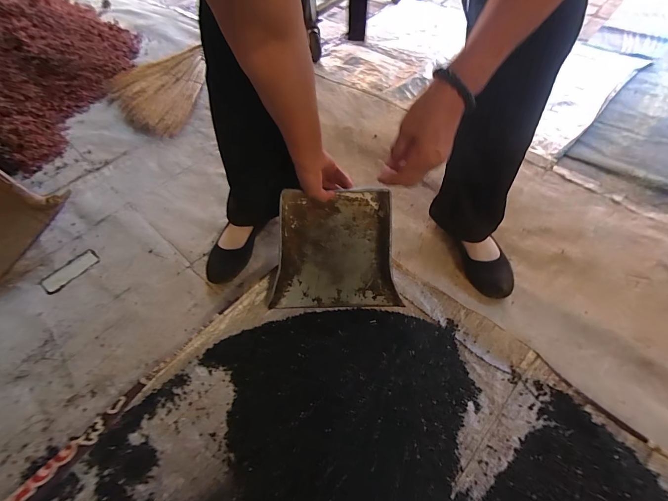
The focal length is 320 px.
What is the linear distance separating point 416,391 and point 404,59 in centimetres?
112.5

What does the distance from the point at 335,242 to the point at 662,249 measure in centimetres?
69.7

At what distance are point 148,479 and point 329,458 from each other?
290 mm

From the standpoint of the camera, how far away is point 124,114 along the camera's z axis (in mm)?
1044

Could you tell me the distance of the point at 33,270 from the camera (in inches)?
28.74

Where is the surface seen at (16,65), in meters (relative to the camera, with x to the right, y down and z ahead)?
(-0.997, -0.580, 1.011)

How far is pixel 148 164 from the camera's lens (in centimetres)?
92.2

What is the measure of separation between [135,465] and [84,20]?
155.1 centimetres

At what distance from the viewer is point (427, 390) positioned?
54.1 cm

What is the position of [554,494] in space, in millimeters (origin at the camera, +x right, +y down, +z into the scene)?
(314, 348, 459)

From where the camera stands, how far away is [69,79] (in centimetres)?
107.7

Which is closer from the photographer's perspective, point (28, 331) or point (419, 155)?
point (419, 155)

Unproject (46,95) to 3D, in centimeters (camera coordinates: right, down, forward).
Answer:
(-93.1, -50.2, 104.0)

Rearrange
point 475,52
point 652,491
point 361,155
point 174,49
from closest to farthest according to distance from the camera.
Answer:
point 475,52 < point 652,491 < point 361,155 < point 174,49

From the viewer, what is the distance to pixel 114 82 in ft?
3.77

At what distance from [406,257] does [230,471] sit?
20.14 inches

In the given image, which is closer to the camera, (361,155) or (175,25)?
(361,155)

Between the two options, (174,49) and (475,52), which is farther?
(174,49)

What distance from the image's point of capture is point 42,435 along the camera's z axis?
1.792 ft

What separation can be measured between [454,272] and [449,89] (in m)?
0.45

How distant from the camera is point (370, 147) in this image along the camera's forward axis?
0.93m

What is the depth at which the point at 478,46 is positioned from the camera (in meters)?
0.33

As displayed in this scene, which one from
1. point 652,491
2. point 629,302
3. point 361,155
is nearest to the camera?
point 652,491
